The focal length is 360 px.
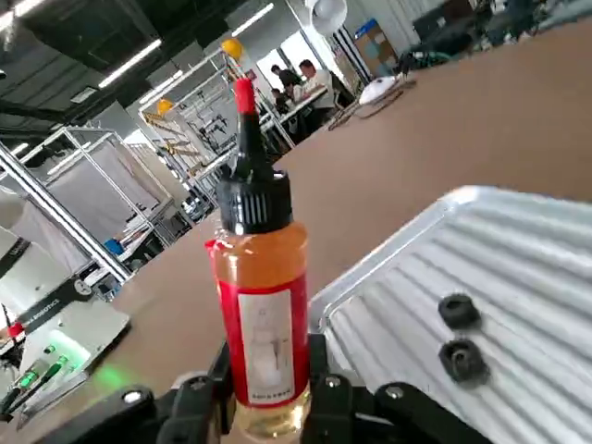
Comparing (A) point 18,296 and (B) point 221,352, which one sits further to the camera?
(A) point 18,296

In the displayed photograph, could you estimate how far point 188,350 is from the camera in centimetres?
45.8

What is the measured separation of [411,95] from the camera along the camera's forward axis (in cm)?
84.4

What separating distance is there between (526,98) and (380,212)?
0.759 feet

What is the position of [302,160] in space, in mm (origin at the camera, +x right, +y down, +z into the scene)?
(14, -184, 1045)

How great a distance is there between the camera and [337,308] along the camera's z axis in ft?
1.044

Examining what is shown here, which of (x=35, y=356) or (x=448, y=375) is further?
(x=35, y=356)

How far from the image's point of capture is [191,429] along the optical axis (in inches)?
3.24

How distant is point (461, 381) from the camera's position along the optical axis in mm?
191

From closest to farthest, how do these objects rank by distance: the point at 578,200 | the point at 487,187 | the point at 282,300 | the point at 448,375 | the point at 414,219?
1. the point at 282,300
2. the point at 448,375
3. the point at 578,200
4. the point at 487,187
5. the point at 414,219

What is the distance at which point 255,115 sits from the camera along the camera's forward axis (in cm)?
10.2

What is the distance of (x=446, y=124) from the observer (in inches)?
21.30

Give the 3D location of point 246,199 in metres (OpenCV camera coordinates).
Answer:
(-0.014, -0.007, 0.102)

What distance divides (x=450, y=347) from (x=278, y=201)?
154mm

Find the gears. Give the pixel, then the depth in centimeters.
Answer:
[464,363], 19.1 centimeters

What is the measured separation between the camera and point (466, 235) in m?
0.289

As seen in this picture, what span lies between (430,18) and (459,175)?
3.155 ft

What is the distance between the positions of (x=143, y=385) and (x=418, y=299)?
37.0 cm
